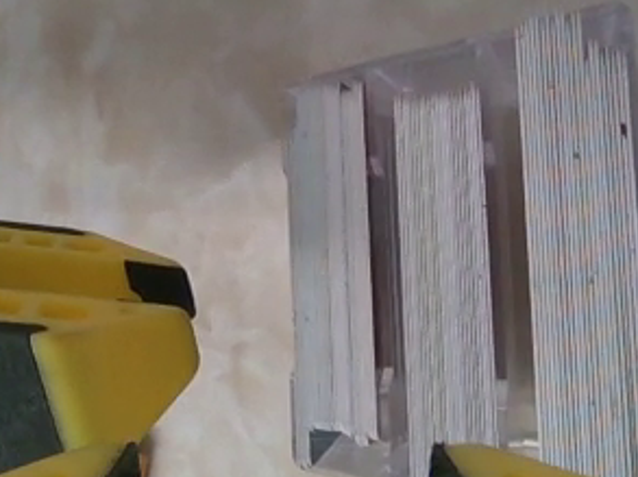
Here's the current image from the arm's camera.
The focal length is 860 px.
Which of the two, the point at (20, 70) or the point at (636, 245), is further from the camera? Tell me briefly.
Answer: The point at (20, 70) is the farther one.
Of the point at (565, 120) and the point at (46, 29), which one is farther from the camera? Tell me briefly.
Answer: The farther one is the point at (46, 29).
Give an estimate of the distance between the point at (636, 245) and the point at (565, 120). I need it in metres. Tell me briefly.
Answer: Estimated: 0.024 m.
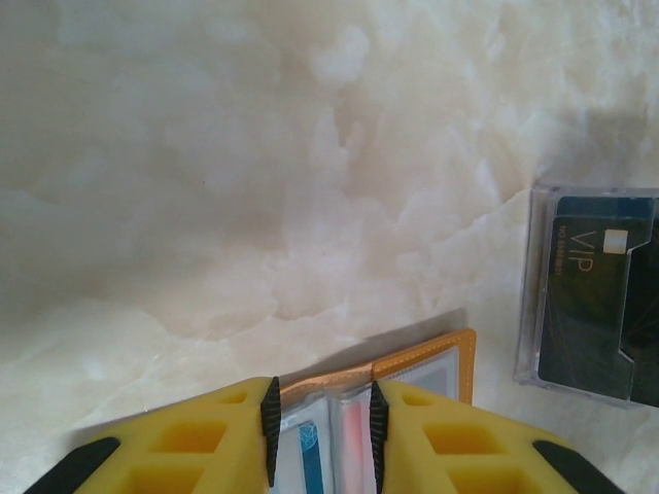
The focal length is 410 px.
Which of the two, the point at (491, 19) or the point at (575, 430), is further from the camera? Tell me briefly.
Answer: The point at (575, 430) is the farther one.
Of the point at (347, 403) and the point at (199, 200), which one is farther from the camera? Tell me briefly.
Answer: The farther one is the point at (347, 403).
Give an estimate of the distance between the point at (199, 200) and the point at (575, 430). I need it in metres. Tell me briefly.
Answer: Estimated: 0.276 m.
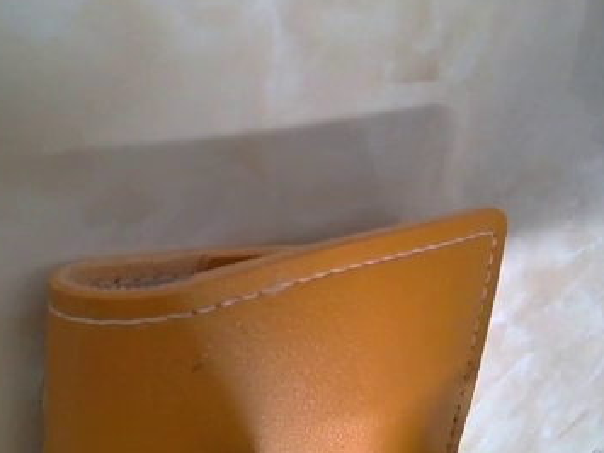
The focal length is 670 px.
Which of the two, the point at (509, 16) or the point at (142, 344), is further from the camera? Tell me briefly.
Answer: The point at (509, 16) is the farther one.
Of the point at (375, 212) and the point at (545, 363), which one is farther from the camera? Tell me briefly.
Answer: The farther one is the point at (545, 363).
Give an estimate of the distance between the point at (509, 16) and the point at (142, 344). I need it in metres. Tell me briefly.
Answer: Estimated: 0.089 m.
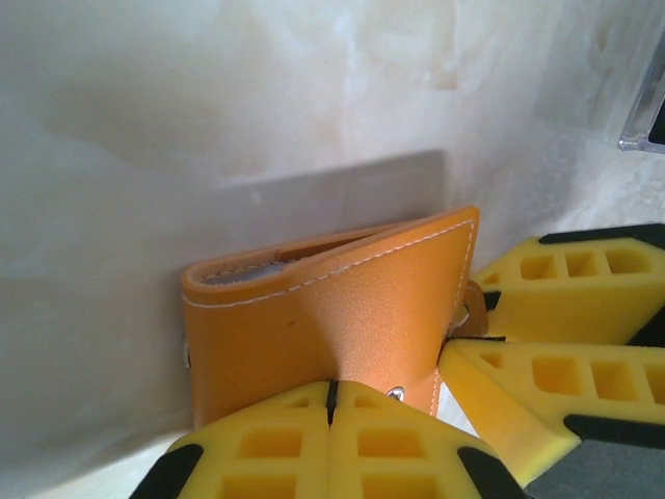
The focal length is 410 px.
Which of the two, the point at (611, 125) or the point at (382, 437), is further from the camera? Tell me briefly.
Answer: The point at (611, 125) is the farther one.
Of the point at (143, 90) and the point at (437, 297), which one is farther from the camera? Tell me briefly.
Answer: The farther one is the point at (437, 297).
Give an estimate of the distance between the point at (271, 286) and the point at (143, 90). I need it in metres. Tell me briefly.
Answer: Estimated: 0.035 m.
